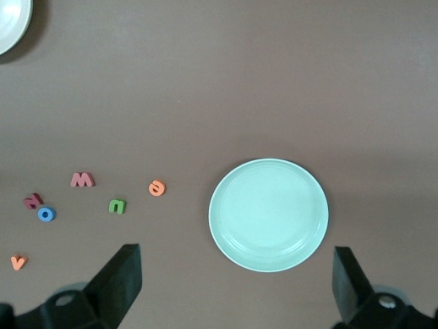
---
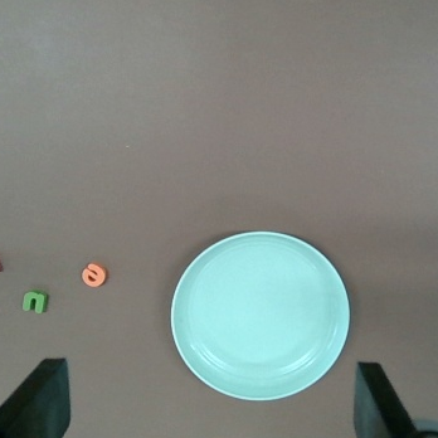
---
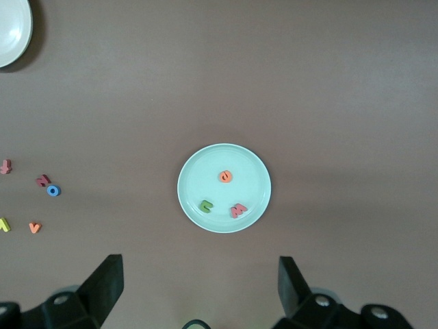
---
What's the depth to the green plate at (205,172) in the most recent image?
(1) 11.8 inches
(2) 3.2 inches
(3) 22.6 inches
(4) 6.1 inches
(3) 22.6 inches
